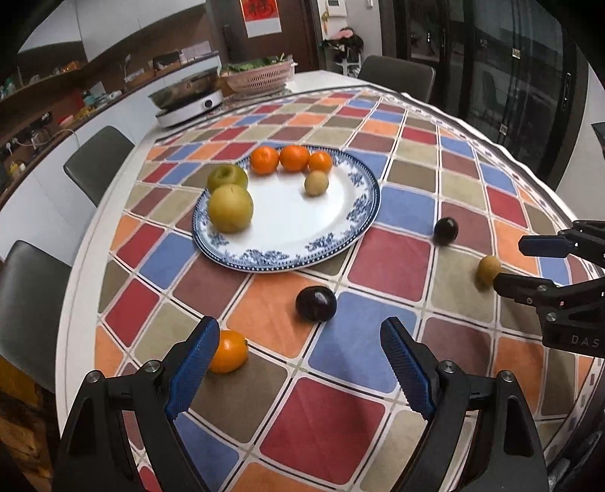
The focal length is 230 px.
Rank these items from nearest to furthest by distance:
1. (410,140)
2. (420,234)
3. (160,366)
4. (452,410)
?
1. (452,410)
2. (160,366)
3. (420,234)
4. (410,140)

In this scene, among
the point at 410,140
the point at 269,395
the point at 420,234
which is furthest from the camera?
the point at 410,140

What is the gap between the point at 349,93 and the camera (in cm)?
55.1

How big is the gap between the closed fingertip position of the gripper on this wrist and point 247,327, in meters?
0.068

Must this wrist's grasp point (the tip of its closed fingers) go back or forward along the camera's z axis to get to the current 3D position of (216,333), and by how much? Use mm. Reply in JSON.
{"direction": "back", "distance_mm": 21}

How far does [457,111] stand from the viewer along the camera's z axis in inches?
40.59

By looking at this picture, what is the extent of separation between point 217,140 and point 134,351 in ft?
1.387

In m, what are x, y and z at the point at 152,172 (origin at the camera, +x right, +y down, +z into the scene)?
(-0.317, -0.182, 0.402)

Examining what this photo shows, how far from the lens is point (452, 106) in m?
1.076

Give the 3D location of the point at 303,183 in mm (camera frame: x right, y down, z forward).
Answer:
(4, -90, 276)

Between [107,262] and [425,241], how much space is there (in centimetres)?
40.9

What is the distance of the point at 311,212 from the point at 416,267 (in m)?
0.120

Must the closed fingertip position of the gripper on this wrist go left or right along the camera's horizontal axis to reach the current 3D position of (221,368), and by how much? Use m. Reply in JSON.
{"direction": "left", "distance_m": 0.054}

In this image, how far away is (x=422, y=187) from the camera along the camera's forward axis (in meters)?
0.254

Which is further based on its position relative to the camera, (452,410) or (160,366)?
(160,366)

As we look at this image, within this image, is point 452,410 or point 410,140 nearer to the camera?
point 452,410

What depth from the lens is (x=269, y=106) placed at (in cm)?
53.0

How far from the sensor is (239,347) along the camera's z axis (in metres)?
0.149

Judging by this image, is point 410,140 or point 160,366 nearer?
point 160,366

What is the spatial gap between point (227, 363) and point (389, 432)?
0.122 meters

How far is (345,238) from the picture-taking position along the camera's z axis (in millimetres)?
204

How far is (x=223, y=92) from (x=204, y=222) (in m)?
0.758

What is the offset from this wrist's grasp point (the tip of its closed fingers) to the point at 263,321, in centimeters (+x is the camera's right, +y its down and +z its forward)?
(-2.9, 1.7, 5.0)

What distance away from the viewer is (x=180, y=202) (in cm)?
30.4

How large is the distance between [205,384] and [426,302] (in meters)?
0.190

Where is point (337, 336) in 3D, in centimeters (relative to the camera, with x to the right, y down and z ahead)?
(2.8, 5.9, 16.6)

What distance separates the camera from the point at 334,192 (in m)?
0.260
